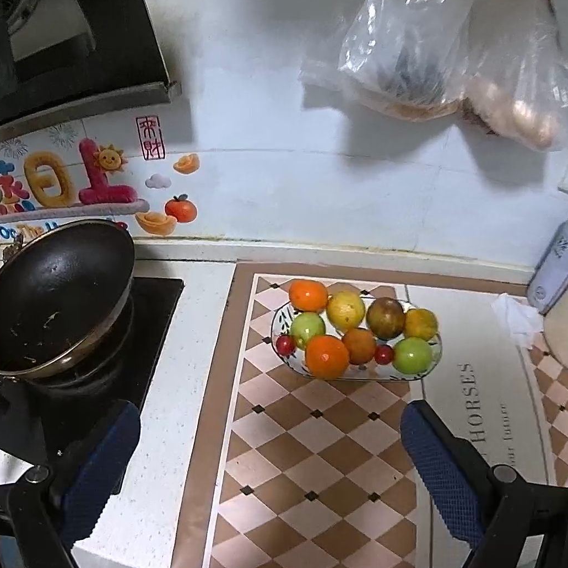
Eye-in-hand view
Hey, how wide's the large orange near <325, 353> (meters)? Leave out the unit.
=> 0.059
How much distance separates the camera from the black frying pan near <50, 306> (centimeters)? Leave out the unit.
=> 50.3
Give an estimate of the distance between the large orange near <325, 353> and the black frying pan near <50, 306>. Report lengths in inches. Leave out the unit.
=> 18.3
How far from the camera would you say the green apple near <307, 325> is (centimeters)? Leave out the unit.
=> 48.1
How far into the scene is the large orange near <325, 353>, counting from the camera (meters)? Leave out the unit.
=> 0.433
